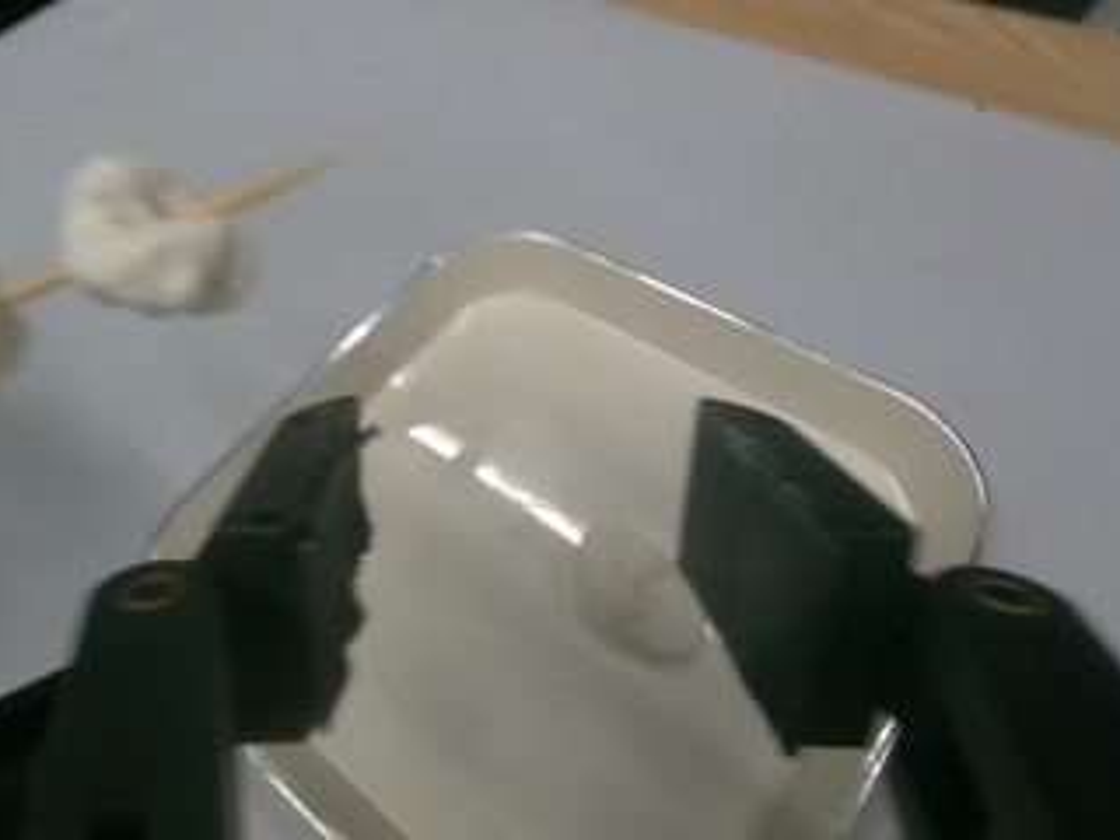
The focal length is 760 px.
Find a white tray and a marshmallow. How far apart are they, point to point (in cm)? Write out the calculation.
White tray: at (537, 365), depth ≈ 21.5 cm
Marshmallow: at (159, 260), depth ≈ 9.2 cm
Offset in the image plane ≈ 6.0 cm
Depth offset = 21.5 − 9.2 = 12.3 cm
Distance = √(offset in the image plane² + depth offset²) = √(6.0² + 12.3²) = 13.7 cm
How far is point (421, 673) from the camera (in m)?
0.171
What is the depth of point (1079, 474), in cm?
17.9
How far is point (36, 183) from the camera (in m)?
0.303
